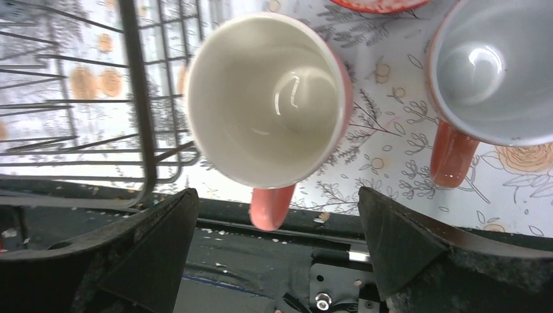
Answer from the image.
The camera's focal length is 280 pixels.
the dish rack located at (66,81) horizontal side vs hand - Left
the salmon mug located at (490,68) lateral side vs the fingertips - Right
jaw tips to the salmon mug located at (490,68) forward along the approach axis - 3.1 inches
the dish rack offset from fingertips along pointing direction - 7.3 inches
